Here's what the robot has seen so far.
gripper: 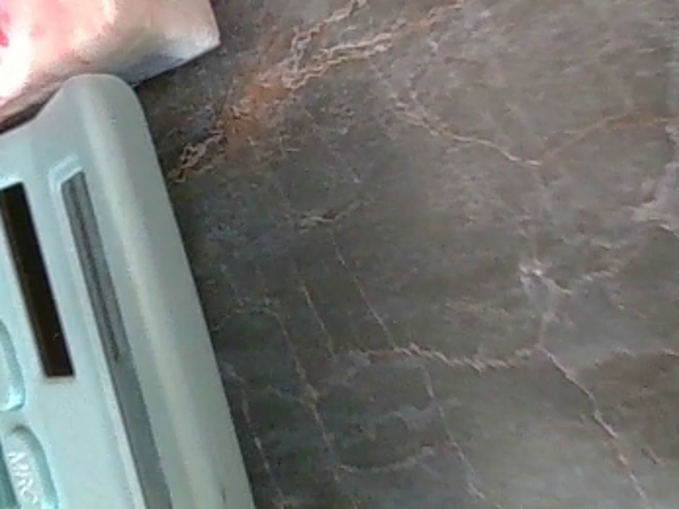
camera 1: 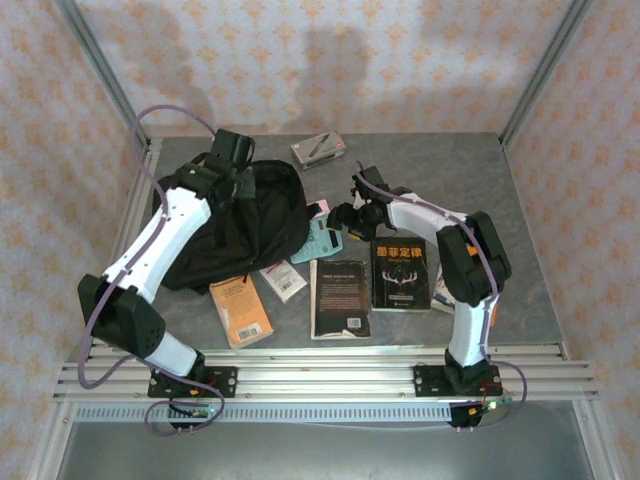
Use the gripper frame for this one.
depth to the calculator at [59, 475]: 125 mm
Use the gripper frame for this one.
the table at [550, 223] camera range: 112 mm
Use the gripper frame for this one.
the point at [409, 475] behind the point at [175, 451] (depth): 21 mm
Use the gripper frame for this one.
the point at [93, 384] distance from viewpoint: 115 mm
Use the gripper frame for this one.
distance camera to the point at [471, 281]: 118 mm
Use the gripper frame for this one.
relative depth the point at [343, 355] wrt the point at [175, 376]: 24 mm
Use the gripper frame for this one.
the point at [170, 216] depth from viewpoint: 111 mm
